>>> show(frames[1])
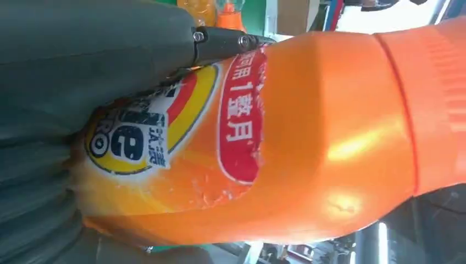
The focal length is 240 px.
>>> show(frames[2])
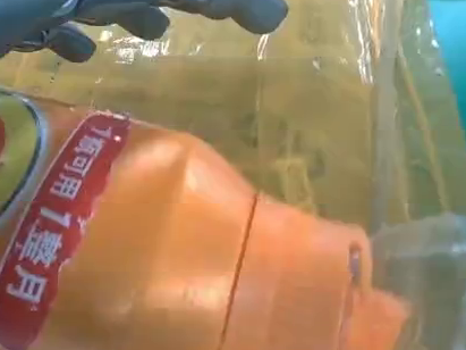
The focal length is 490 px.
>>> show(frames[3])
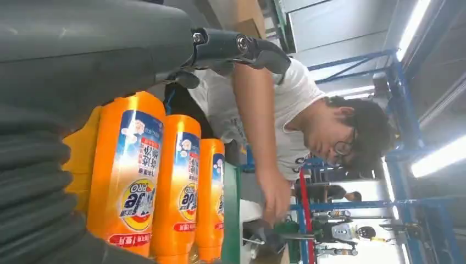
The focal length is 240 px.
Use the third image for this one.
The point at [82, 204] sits 11.6 inches from the camera.
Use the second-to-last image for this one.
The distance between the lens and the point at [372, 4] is 9.3 inches.
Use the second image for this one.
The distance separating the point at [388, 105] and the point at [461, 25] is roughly 2.5 inches.
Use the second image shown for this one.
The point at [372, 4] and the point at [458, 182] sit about 3.9 inches from each other.
